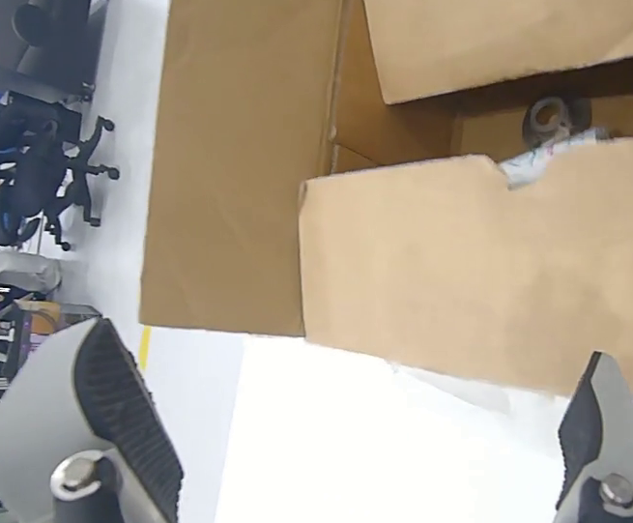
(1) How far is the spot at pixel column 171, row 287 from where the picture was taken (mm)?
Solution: 343 millimeters.
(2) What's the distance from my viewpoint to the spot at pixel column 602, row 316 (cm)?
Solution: 20.3 centimeters.
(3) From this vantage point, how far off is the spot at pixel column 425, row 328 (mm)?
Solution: 279 millimeters.
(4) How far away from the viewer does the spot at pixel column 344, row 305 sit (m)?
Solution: 0.332 meters.
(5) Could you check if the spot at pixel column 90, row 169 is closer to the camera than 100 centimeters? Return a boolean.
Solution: False
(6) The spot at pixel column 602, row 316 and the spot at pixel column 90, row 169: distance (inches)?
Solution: 127.2 inches.
